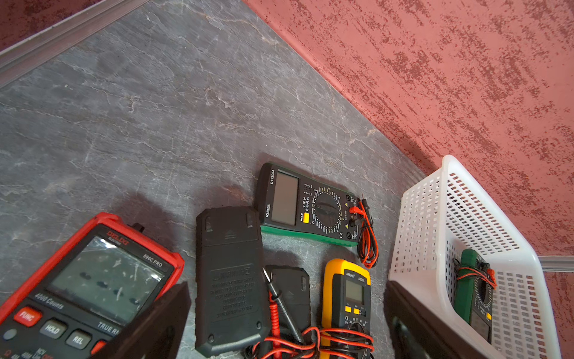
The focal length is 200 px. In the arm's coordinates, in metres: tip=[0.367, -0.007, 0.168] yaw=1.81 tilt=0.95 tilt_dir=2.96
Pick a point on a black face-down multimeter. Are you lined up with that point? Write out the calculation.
Black face-down multimeter: at (229, 280)
Where the gripper would land if it went straight down: (226, 277)
Error right in the image ≈ 0.004 m
Error up in the image ≈ -0.002 m
Image right, in the arm's axes = (cos(yaw), sin(yaw)) = (cos(1.81), sin(1.81)) = (-0.237, 0.972)
Image up, in the arm's axes = (-sin(yaw), cos(yaw)) = (-0.972, -0.237)
Move = error right * image right + error up * image up = 0.004 * (-0.237, 0.972) + (-0.002) * (-0.972, -0.237) = (0.001, 0.004) m
Goal = tip + move = (0.367, -0.007) + (0.001, 0.004) = (0.368, -0.003) m
Length of the move = sqrt(0.001^2 + 0.004^2) = 0.004 m
Lined up (within 0.02 m)? 0.004 < 0.02, so yes
